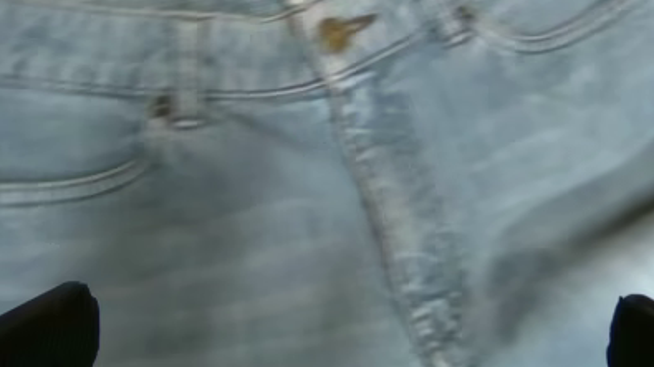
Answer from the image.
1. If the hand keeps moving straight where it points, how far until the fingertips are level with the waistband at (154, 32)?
~19.3 cm
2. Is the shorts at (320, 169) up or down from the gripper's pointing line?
down
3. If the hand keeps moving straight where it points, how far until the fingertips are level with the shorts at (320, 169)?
~17.0 cm
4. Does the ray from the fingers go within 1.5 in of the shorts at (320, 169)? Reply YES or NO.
NO
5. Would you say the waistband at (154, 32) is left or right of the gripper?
left
